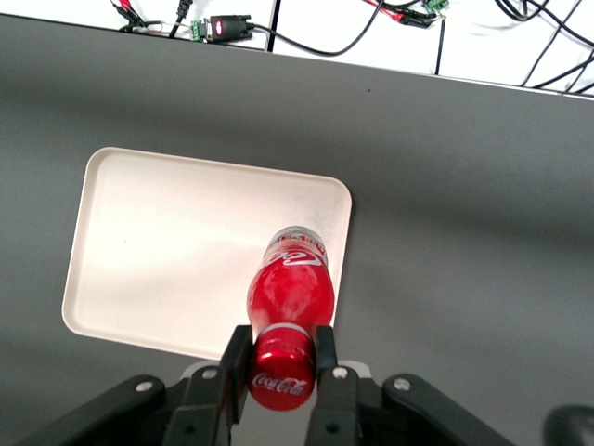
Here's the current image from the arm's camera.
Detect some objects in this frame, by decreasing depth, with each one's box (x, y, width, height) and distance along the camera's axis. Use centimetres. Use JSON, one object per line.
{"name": "green terminal block", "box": [190, 20, 14, 23], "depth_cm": 53.9}
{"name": "black serial connector", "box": [191, 15, 62, 29], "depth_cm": 53.3}
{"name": "white rectangular tray", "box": [62, 148, 289, 211], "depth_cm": 50.5}

